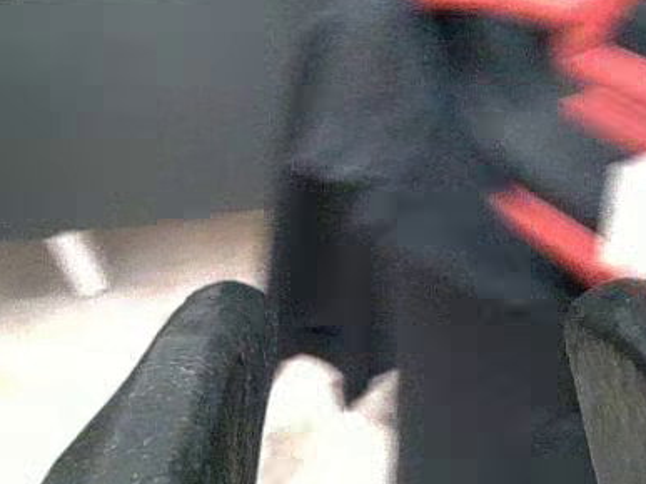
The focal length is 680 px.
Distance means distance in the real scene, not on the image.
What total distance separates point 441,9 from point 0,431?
89.9 centimetres

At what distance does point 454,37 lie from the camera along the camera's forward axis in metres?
0.211

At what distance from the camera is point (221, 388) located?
0.227ft

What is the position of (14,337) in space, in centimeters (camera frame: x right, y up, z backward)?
(-46.2, -14.6, -103.0)

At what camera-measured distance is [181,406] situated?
0.216 feet

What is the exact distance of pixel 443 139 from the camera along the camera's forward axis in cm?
21.0

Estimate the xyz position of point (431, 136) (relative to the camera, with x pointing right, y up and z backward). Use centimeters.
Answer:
(3.4, 3.3, -21.0)

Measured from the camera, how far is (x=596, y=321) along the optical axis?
8.5 cm

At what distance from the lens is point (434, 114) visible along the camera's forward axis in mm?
209

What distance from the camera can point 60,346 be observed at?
100.8 centimetres

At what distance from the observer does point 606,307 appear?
84 millimetres

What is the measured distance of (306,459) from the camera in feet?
2.765

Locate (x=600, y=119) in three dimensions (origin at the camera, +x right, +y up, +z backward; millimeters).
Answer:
(71, 31, -167)

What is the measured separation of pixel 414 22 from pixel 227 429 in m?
0.169

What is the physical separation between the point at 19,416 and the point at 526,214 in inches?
35.25

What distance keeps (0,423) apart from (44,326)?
0.170 meters
